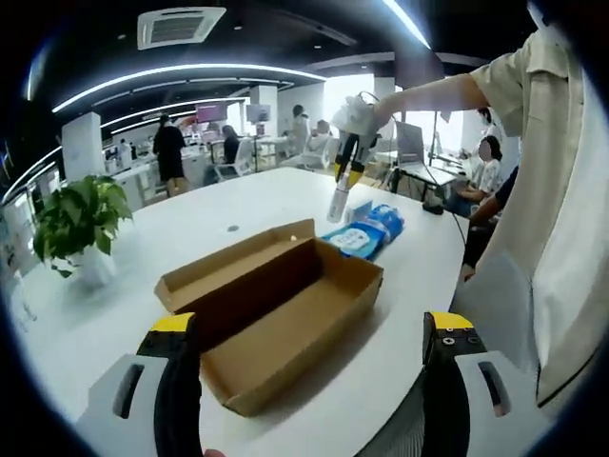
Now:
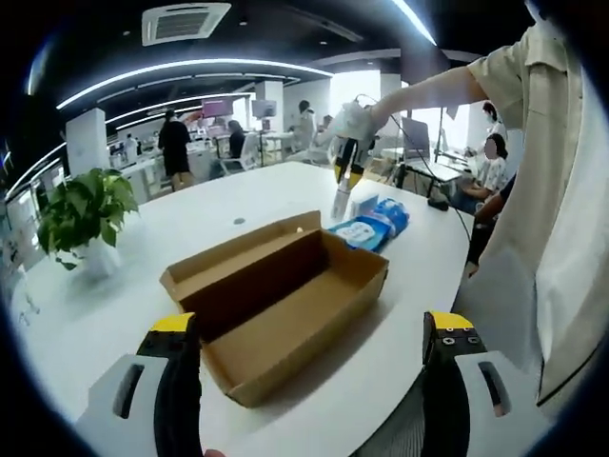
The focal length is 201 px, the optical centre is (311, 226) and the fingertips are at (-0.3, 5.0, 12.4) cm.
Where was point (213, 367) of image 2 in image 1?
[209, 377]
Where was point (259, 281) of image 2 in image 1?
[254, 290]
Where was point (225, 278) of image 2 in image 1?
[221, 287]
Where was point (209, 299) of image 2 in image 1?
[205, 308]
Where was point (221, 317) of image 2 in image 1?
[217, 326]
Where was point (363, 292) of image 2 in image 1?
[358, 301]
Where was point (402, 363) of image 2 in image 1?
[400, 367]
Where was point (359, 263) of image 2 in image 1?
[353, 271]
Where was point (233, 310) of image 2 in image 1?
[229, 320]
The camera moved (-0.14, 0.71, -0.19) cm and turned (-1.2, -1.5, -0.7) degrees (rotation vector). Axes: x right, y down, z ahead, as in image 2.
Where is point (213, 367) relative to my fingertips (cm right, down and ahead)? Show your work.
Same point in image 1: (209, 377)
Lens distortion: too large to triangulate
Estimated depth ≈ 16.3 cm
Right of the camera ≈ -11.0 cm
Down from the camera ≈ 15.7 cm
Offset = (right, down, depth) − fingertips = (-11.0, 15.7, 16.3) − (-0.3, 5.0, 12.4) = (-10.7, 10.7, 3.9) cm
Would the fingertips close on that exact spot? no
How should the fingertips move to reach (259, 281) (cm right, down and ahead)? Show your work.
Same point in image 1: (254, 290)
Lens distortion: small
Corrected for the turn = (254, 290) rotated by (1.2, 1.5, 0.7) degrees = (259, 284)
Disparity in y = 284 − 281 = 3 px, too small to triangulate
Estimated depth ≈ 31.9 cm
Right of the camera ≈ -8.8 cm
Down from the camera ≈ 9.1 cm
Offset = (right, down, depth) − fingertips = (-8.8, 9.1, 31.9) − (-0.3, 5.0, 12.4) = (-8.5, 4.1, 19.5) cm
Would the fingertips close on that exact spot? no
